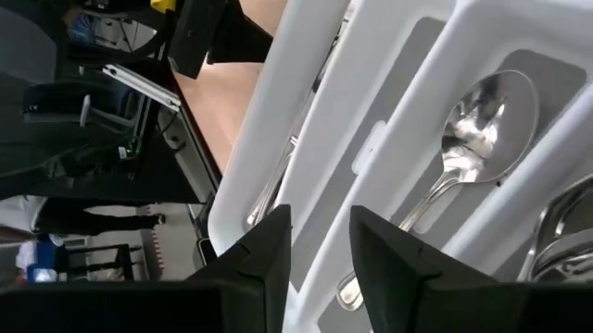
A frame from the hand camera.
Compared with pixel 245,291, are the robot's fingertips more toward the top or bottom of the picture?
The robot's fingertips are closer to the top edge than pixel 245,291.
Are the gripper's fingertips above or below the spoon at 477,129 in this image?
In the image, the gripper's fingertips are below the spoon at 477,129.
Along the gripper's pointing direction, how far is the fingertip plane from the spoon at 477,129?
Still 0.04 meters.
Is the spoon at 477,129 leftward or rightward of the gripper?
Pretty sure it's right.
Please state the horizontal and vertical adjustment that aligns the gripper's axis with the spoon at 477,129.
The gripper should go 0.08 meters right and 0.02 meters up.
